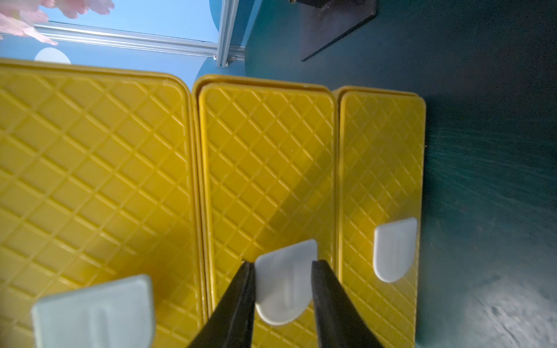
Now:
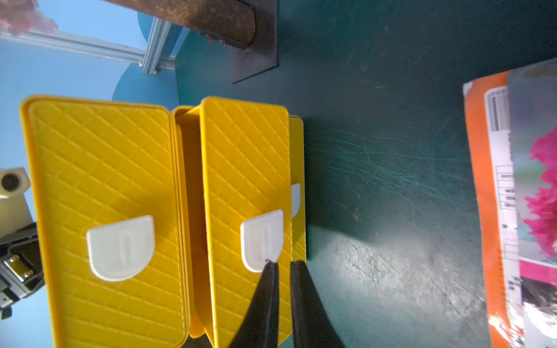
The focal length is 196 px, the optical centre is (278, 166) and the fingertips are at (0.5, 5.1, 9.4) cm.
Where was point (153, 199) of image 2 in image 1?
[157, 241]
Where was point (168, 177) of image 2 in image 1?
[183, 204]
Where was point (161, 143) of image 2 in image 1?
[172, 144]
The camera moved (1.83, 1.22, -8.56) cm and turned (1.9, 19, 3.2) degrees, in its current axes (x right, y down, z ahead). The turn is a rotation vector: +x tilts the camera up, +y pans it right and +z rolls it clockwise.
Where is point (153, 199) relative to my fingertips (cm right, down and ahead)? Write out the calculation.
Match in image 1: (157, 241)
Lens distortion: small
Corrected for the turn = (157, 241) rotated by (-1.9, -19, -3.2) degrees = (42, 287)
Shift in x = 42 - 153 = -111 px
Pixels from centre = 42 - 278 = -236 px
Depth = (focal length * move right - pixels from centre * move ahead) / shift = (196 * 1.83 - (-236) * (-8.56)) / (-111) = (358.68 - 2020.16) / (-111) = -1661.48 / (-111) = 15.0 cm
Right of the camera = (x - centre x) * depth / focal length = (153 - 278) * 15.0 / 196 = -9.6 cm
Down from the camera = (y - centre y) * depth / focal length = (199 - 166) * 15.0 / 196 = 2.5 cm
Offset = (right, down, depth) - fingertips = (-9.6, 2.5, 15.0) - (0.5, 5.1, 9.4) = (-10.1, -2.6, 5.6) cm
Between the fingers? no
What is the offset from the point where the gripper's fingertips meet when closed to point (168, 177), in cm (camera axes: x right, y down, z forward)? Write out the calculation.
Match in image 1: (183, 204)
Lens distortion: small
Corrected for the turn = (183, 204) rotated by (-1.9, -19, -3.2) degrees = (85, 231)
Shift in x = 85 - 168 = -83 px
Pixels from centre = 85 - 278 = -193 px
Depth = (focal length * move right - pixels from centre * move ahead) / shift = (196 * 1.83 - (-193) * (-8.56)) / (-83) = (358.68 - 1652.08) / (-83) = -1293.4 / (-83) = 15.6 cm
Right of the camera = (x - centre x) * depth / focal length = (168 - 278) * 15.6 / 196 = -8.8 cm
Down from the camera = (y - centre y) * depth / focal length = (177 - 166) * 15.6 / 196 = 0.9 cm
Offset = (right, down, depth) - fingertips = (-8.8, 0.9, 15.6) - (0.5, 5.1, 9.4) = (-9.3, -4.2, 6.2) cm
Between the fingers? no
